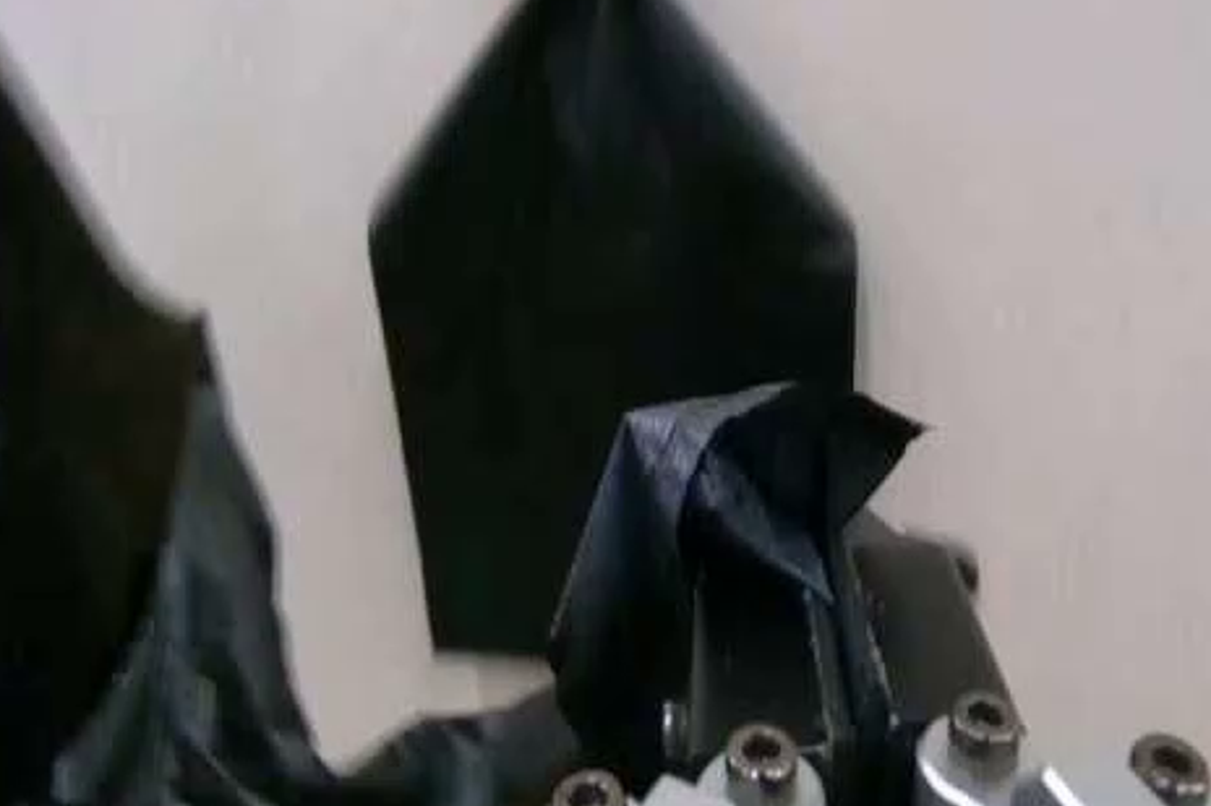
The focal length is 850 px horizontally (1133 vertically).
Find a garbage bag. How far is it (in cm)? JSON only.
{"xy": [604, 241], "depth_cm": 48.7}
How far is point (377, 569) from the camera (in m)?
0.689
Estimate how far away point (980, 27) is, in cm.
43.2
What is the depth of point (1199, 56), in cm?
40.4
